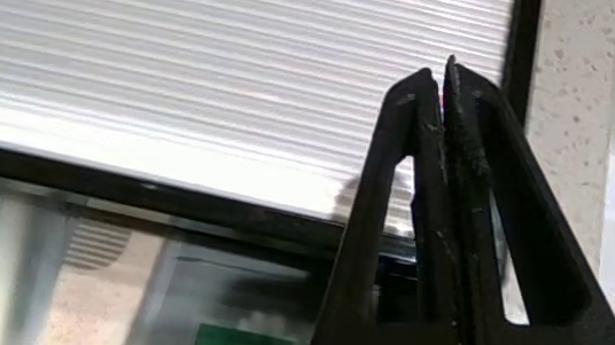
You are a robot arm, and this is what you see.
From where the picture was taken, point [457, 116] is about 12.4 centimeters away.
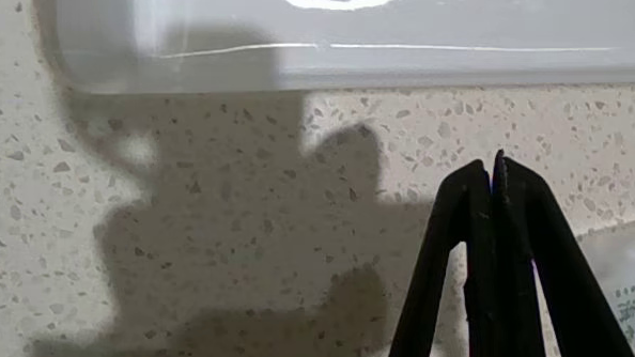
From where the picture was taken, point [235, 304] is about 26.3 centimeters away.
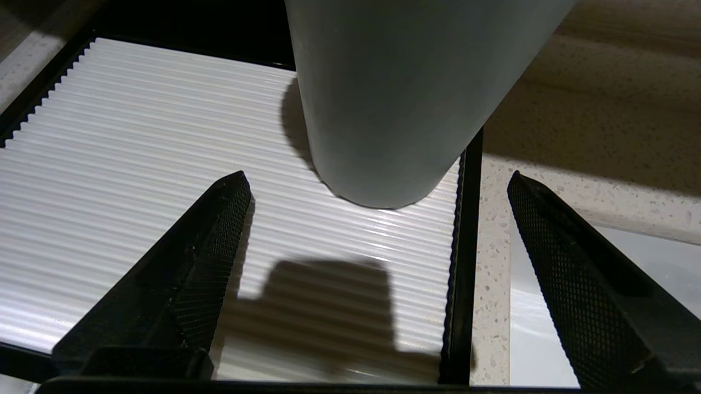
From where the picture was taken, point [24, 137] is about 15.5 centimeters away.
